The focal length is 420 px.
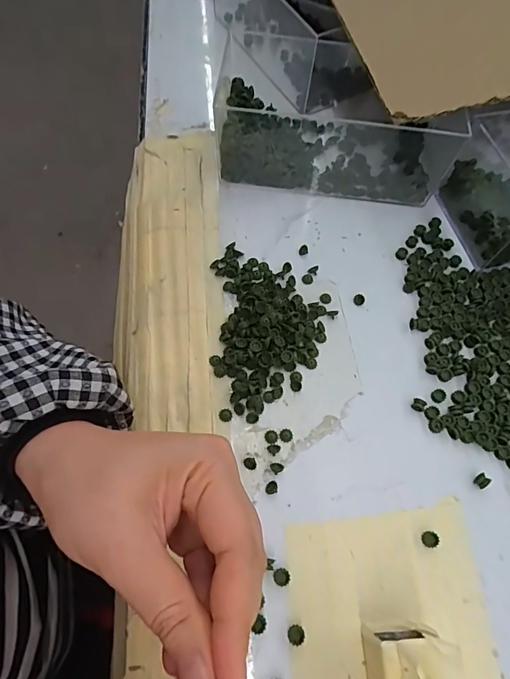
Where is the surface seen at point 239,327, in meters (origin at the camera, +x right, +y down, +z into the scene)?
(-0.010, -0.008, 0.288)

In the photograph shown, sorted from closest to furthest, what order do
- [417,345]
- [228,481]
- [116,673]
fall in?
1. [228,481]
2. [116,673]
3. [417,345]

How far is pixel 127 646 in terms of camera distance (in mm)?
219

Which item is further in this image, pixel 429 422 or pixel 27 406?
pixel 429 422

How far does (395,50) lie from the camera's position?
0.47 meters

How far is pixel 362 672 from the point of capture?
219mm

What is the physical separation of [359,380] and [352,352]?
2.1 centimetres

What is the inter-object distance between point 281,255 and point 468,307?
140 millimetres

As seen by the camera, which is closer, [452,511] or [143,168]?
[452,511]

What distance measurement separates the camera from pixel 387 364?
29.2 cm

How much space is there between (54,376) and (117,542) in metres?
0.08

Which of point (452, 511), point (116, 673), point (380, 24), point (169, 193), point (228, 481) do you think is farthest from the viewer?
point (380, 24)

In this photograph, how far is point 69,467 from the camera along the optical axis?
17.4cm

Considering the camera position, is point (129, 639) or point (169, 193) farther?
point (169, 193)

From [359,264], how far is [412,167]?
0.11 meters

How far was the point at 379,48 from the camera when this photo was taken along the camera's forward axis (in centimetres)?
45.8

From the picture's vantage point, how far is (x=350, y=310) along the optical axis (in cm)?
30.8

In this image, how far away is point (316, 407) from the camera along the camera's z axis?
0.906 feet

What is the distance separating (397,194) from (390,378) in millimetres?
158

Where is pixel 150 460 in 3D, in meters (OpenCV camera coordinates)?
(-0.043, 0.049, 0.172)

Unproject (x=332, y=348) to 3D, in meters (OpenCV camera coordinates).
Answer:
(0.054, 0.006, 0.295)

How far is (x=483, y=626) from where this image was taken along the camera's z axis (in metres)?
0.23

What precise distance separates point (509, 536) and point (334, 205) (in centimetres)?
25.9
